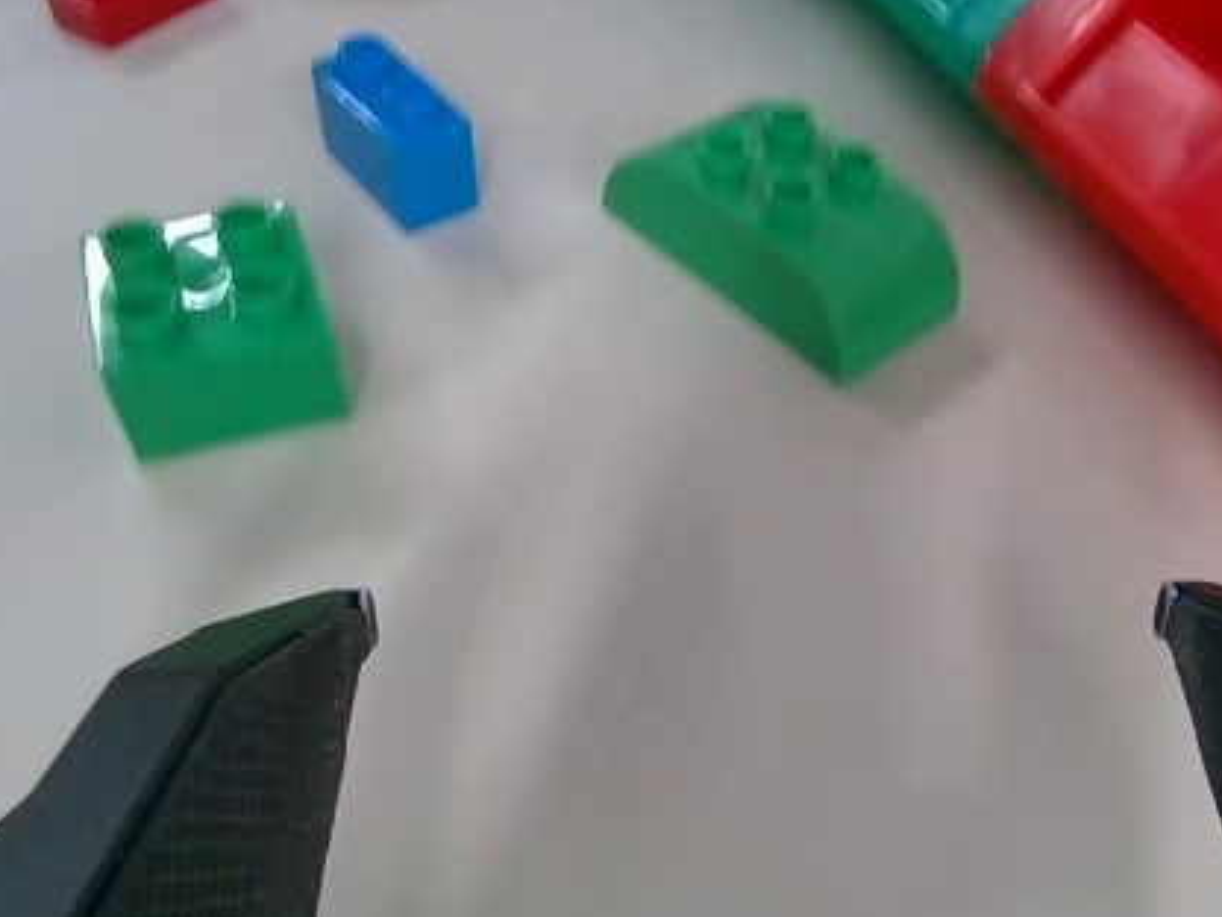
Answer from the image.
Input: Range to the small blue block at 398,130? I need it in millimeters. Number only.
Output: 214
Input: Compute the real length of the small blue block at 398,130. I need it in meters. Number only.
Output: 0.038
